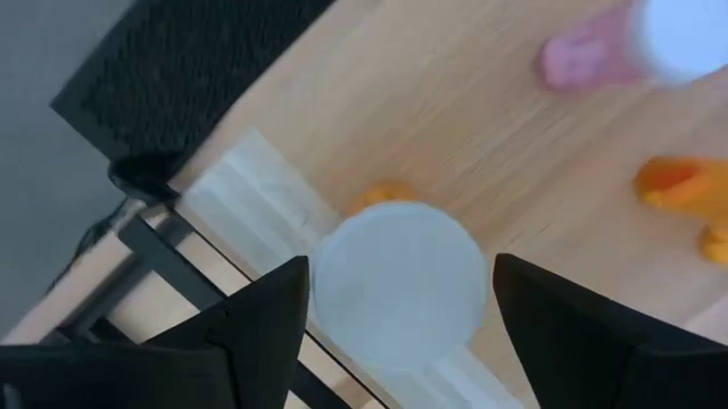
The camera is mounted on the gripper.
- Someone wants to drag the pink bottle to the white cap at pixel column 400, row 273. Do they drag it right or left in the picture?
- left
- If the robot picked up the pink bottle, which way would it have to carry it in the image to reach the white cap at pixel column 400, row 273, down or up?
- down
